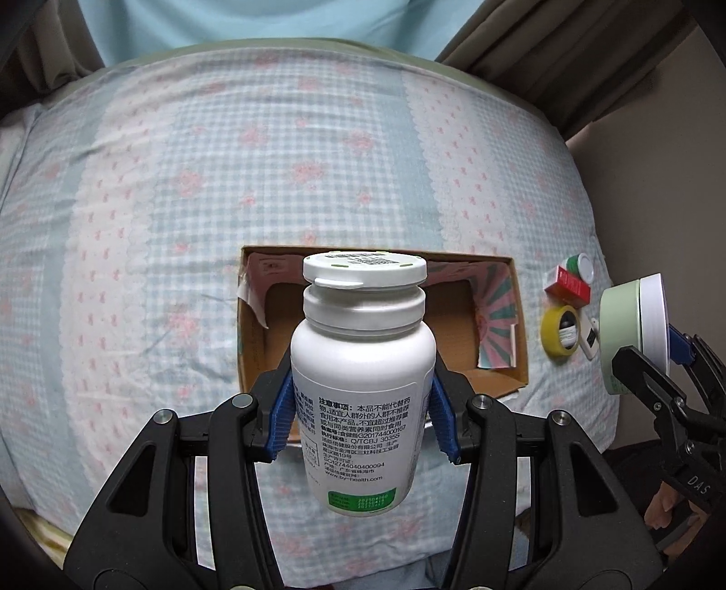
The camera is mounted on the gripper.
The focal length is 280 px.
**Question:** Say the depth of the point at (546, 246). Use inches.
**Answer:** 19.3 inches

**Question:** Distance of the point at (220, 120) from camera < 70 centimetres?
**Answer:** yes

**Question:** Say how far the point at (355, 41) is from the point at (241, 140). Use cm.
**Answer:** 42.2 centimetres

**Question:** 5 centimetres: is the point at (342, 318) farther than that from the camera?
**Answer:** yes

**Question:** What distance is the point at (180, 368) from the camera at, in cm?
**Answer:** 27.4 centimetres

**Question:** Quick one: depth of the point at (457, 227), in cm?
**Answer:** 43.0 centimetres

